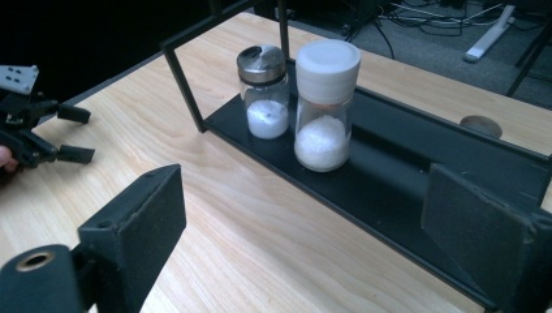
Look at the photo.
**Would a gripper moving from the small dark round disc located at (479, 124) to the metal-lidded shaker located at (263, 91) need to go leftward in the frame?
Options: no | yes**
yes

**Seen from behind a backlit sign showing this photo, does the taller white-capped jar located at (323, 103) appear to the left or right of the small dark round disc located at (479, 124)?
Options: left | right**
right

